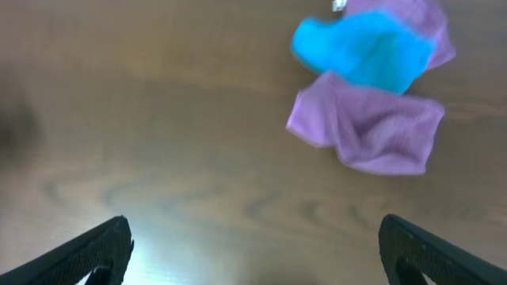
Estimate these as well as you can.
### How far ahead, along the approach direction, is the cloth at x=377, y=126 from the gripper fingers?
Roughly 0.327 metres.

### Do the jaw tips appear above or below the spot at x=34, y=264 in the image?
In the image, the jaw tips are above the spot at x=34, y=264.

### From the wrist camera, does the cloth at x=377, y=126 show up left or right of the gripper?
Should be right.

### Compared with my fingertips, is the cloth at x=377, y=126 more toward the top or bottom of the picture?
The cloth at x=377, y=126 is closer to the top edge than the fingertips.

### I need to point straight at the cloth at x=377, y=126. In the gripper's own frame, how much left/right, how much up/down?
The gripper should go 0.207 metres to the right and 0.082 metres down.

